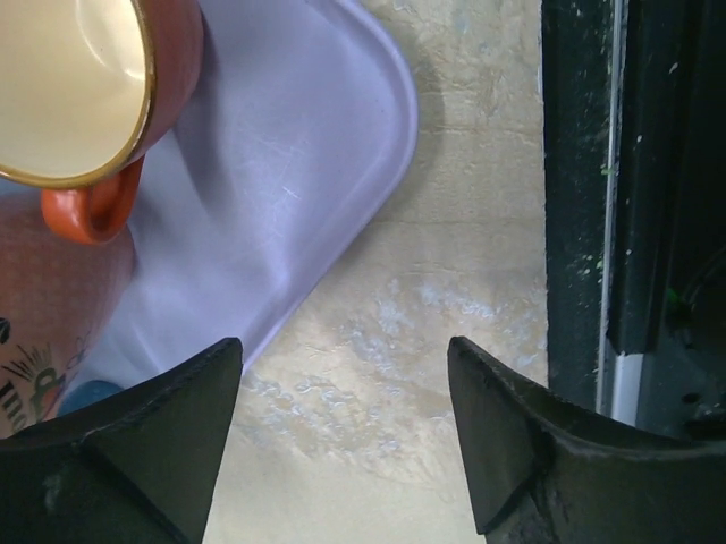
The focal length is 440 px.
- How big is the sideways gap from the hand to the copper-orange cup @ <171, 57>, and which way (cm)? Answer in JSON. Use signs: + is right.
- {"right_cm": -3.4}
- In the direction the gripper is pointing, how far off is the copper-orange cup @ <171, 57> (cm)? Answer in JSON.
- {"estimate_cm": 1.6}
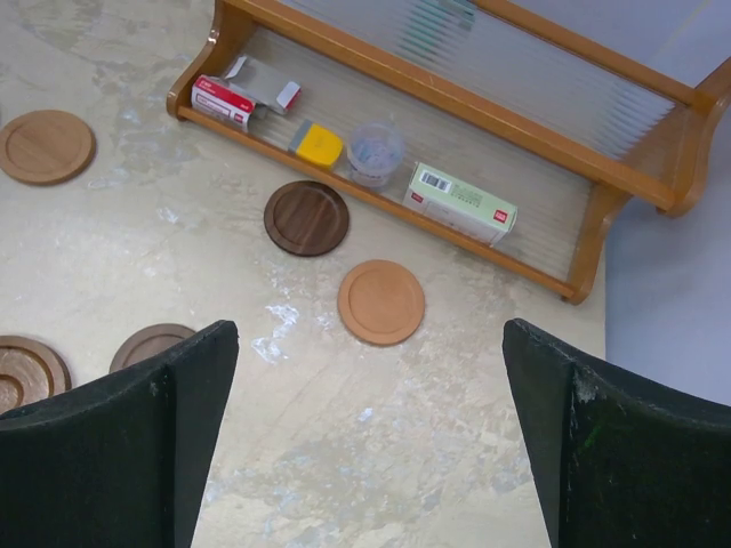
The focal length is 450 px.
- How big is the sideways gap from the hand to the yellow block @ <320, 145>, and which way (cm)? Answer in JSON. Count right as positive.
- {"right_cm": -5.6}
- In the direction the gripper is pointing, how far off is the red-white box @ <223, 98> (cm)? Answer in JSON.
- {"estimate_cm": 36.4}
